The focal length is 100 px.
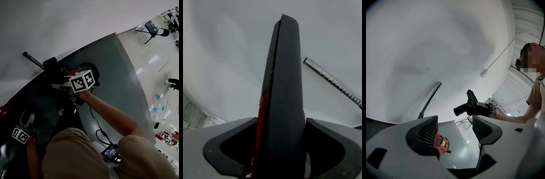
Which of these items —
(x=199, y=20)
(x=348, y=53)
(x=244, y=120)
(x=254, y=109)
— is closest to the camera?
(x=244, y=120)

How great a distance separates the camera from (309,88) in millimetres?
461

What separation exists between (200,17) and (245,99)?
2.065ft

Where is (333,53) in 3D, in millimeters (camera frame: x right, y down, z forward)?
(208, -119, 281)

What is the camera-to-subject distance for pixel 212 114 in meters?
2.42

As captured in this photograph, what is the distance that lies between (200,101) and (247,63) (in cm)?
171.2

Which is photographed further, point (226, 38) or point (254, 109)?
point (254, 109)

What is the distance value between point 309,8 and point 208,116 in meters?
4.08

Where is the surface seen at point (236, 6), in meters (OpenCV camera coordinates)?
(-0.129, -0.269, 0.252)

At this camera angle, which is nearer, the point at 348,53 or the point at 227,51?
the point at 348,53

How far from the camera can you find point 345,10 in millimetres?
165

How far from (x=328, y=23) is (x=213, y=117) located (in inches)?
134.51

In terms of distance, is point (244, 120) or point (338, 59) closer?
point (244, 120)

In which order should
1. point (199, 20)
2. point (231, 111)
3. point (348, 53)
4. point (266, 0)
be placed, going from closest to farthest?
point (266, 0) < point (348, 53) < point (199, 20) < point (231, 111)

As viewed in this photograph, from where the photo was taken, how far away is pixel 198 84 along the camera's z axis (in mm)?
1001

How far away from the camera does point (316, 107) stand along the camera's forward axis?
22.58 inches

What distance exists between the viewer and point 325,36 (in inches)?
9.79

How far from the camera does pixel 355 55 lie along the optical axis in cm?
25.5

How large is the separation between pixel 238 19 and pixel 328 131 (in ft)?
1.30

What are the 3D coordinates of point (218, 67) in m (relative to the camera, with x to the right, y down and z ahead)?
(-0.341, -0.126, 0.580)

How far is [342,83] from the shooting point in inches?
14.80

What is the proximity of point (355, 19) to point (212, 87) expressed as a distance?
1.09m

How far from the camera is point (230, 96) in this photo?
0.89m
